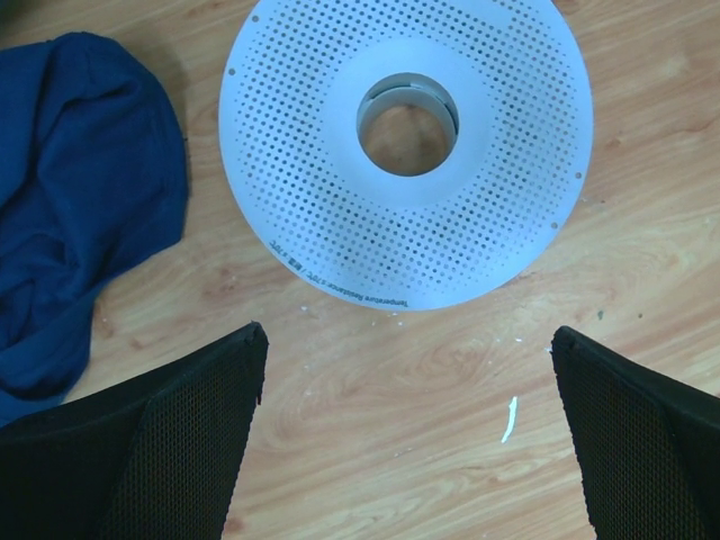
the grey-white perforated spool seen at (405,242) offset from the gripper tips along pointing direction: 3.9in
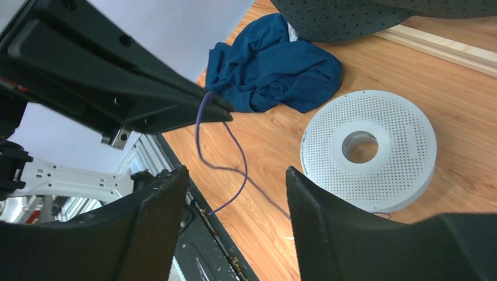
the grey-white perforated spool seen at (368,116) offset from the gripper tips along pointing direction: 8.3in
